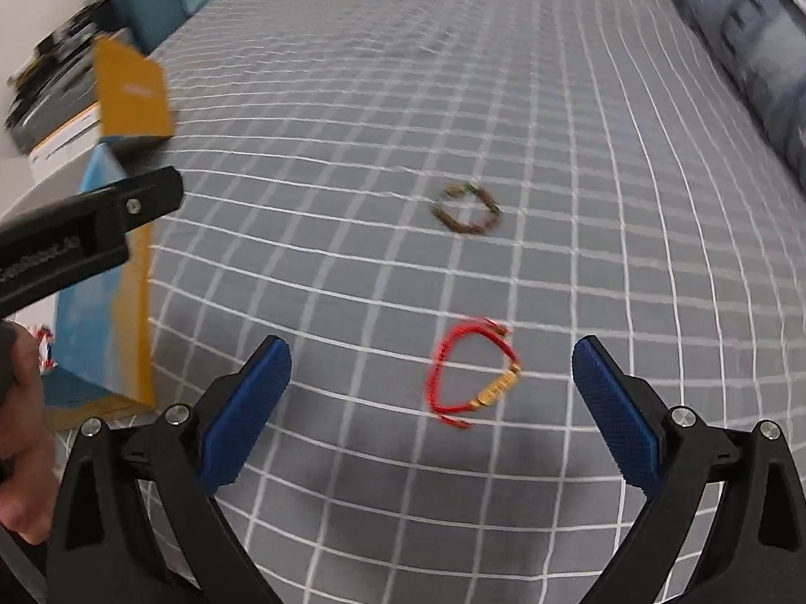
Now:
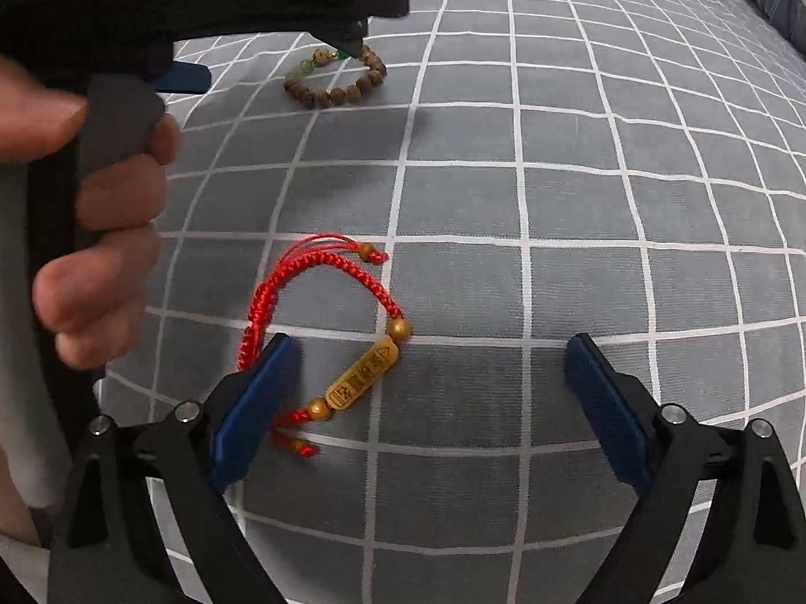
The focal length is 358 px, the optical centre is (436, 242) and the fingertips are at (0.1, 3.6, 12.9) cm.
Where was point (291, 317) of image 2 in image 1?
[457, 358]
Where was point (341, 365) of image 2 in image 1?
[485, 383]
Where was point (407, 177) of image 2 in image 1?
[518, 289]
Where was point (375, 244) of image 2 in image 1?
[502, 324]
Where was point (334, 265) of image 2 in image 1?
[482, 334]
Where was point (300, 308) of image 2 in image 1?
[462, 354]
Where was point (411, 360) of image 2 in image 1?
[519, 382]
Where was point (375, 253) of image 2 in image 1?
[503, 329]
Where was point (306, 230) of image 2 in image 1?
[463, 313]
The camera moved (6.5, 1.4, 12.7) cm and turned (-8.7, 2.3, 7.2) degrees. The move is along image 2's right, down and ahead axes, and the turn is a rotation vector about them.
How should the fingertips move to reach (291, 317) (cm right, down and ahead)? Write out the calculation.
Match in image 1: (457, 358)
Lens distortion: too large to triangulate
Depth ≈ 11.8 cm
Right of the camera ≈ -5.1 cm
Down from the camera ≈ 2.6 cm
From the fingertips = (right, down, depth) - fingertips = (-5.1, 2.6, 11.8) - (0.1, 3.6, 12.9) = (-5.2, -1.0, -1.1) cm
Between the fingers? no
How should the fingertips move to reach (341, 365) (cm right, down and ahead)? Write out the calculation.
Match in image 1: (485, 383)
Lens distortion: too large to triangulate
Depth ≈ 11.1 cm
Right of the camera ≈ -3.1 cm
Down from the camera ≈ 4.1 cm
From the fingertips = (right, down, depth) - fingertips = (-3.1, 4.1, 11.1) - (0.1, 3.6, 12.9) = (-3.2, 0.5, -1.8) cm
Between the fingers? maybe
